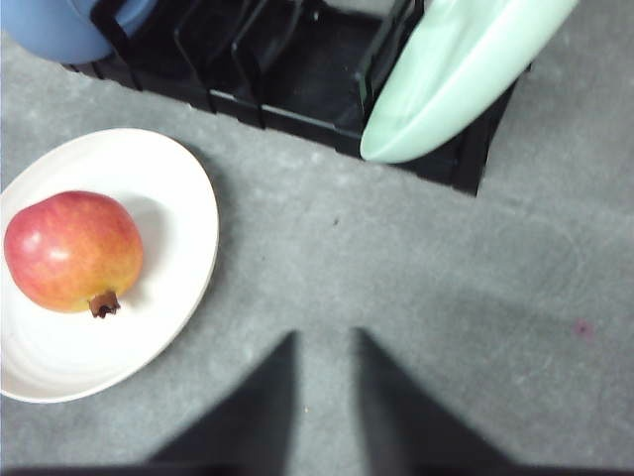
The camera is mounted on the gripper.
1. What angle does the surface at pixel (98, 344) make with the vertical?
86°
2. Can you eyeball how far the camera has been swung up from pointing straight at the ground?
27°
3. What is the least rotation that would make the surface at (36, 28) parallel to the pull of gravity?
19°
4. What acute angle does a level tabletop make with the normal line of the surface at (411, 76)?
65°
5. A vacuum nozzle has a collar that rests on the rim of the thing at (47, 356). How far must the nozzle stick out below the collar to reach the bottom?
1 inch
